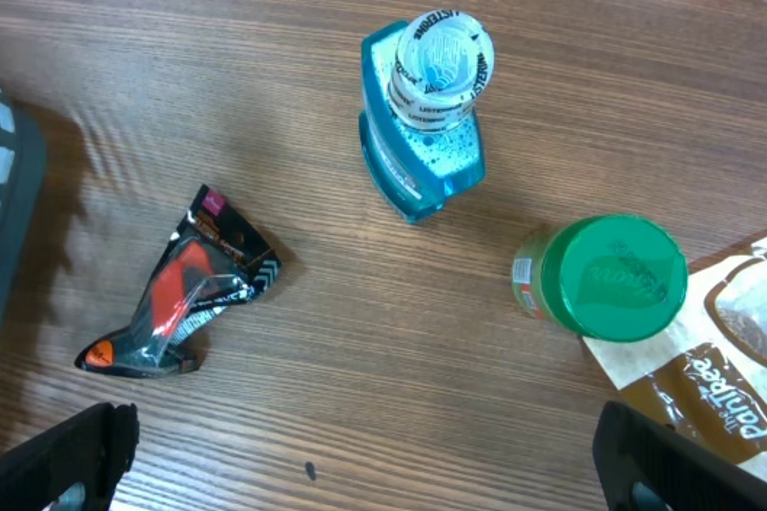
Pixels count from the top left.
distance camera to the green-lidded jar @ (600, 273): 235 mm
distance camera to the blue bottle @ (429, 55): 146 mm
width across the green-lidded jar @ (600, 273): 61 mm
